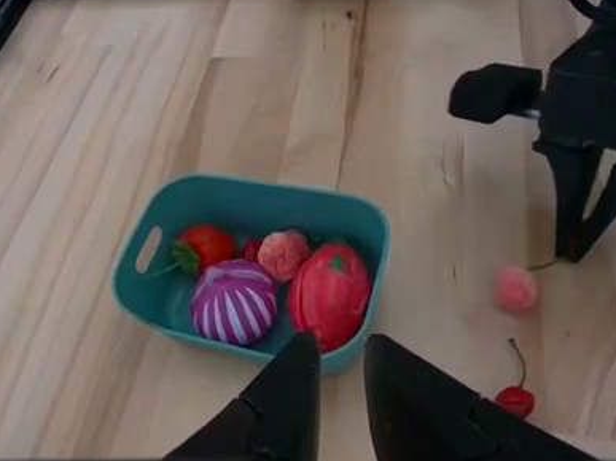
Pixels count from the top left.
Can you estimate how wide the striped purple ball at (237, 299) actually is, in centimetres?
5.3 cm
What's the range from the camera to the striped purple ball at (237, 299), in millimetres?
306 mm
